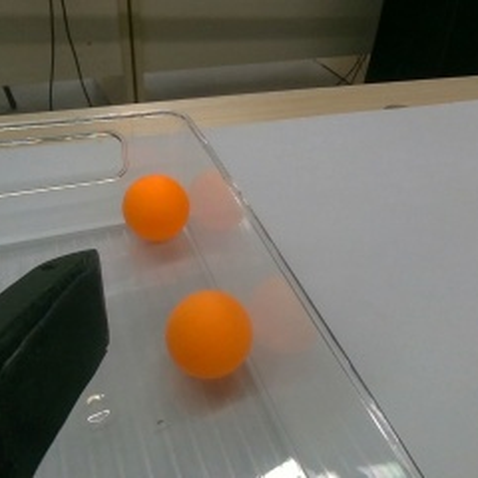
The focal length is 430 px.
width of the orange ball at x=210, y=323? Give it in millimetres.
39 millimetres
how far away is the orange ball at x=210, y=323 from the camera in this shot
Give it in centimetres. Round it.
19 centimetres
